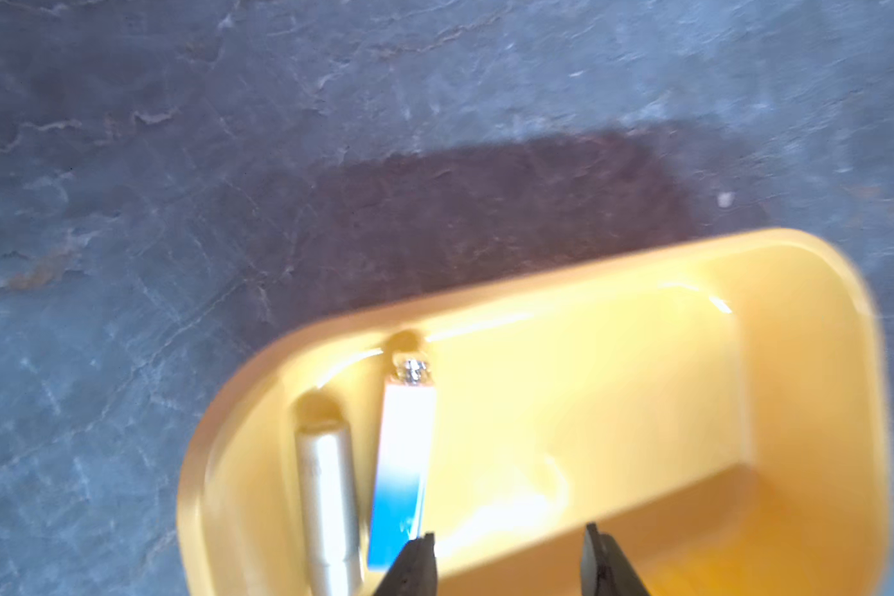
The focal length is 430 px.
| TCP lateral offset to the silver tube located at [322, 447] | 0.071 meters to the left |
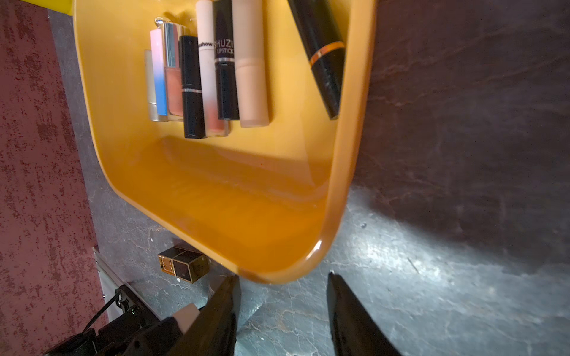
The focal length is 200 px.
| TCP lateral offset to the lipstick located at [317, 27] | 0.018 meters to the right |
